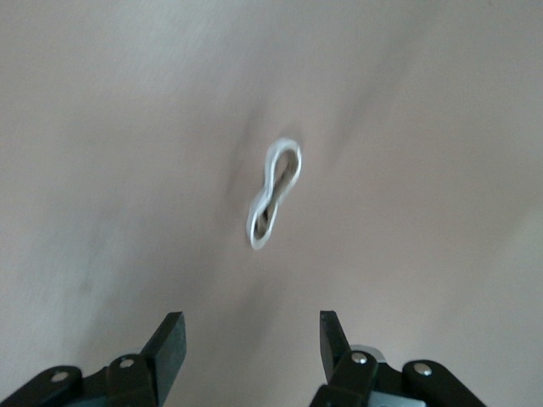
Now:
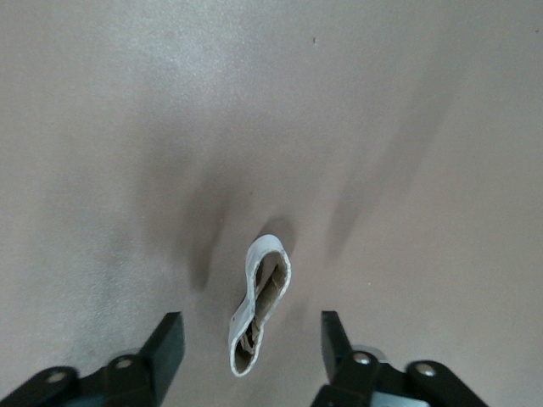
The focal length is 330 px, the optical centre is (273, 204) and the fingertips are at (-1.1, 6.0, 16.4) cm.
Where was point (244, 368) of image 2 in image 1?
[260, 237]
